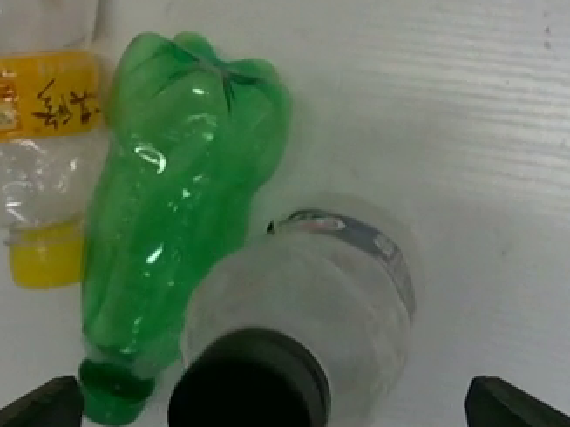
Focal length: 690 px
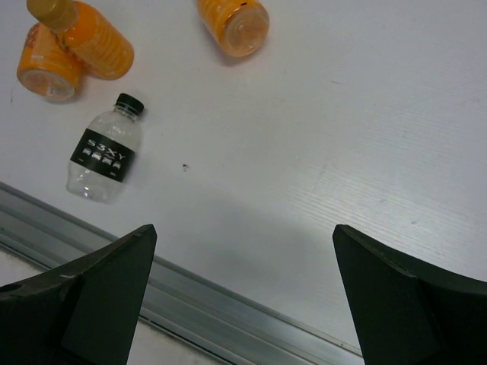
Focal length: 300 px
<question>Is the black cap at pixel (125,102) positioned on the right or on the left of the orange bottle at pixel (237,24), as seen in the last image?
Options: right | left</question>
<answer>left</answer>
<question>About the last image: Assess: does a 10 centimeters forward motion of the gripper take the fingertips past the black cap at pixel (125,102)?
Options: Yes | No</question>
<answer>No</answer>
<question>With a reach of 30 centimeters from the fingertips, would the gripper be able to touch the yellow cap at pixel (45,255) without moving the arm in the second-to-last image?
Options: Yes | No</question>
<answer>Yes</answer>
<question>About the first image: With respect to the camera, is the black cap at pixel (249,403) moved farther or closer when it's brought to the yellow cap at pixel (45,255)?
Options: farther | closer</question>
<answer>farther</answer>
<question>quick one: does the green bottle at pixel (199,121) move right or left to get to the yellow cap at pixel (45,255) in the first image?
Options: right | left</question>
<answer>left</answer>
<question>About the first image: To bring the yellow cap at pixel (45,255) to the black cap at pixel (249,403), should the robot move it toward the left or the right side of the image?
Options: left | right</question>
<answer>right</answer>
